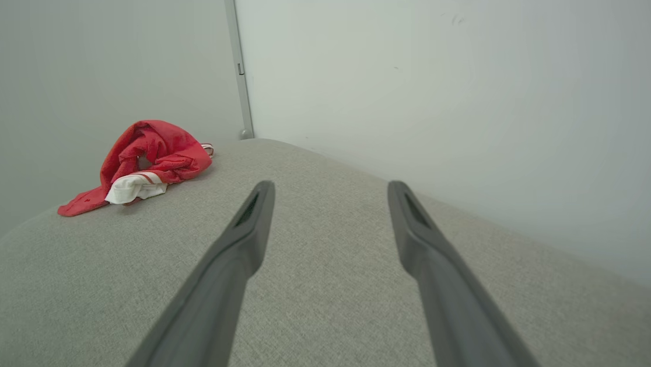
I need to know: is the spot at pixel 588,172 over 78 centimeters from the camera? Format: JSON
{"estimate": false}
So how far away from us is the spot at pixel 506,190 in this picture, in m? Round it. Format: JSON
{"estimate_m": 0.52}
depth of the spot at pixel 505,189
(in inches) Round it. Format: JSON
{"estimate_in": 20}
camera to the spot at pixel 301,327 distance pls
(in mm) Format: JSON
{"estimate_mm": 253}
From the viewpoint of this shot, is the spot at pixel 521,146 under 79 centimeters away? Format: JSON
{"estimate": true}
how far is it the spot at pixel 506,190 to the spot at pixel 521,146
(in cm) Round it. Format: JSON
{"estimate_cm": 9}
